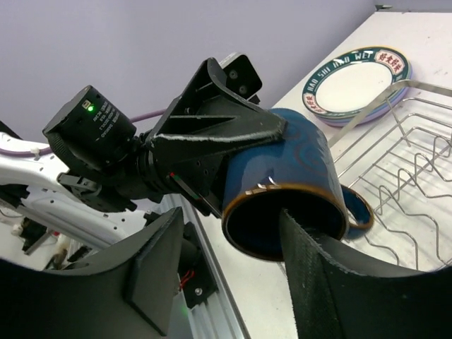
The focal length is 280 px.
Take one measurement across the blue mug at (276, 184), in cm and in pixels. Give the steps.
True size ≈ 6.0 cm
Endpoints: (223, 204), (333, 164)
Size in the image = sqrt((333 - 223)^2 + (204 - 164)^2) = 117 px
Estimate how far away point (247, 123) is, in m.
0.15
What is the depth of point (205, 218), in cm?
65.8
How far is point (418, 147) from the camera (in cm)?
44.0
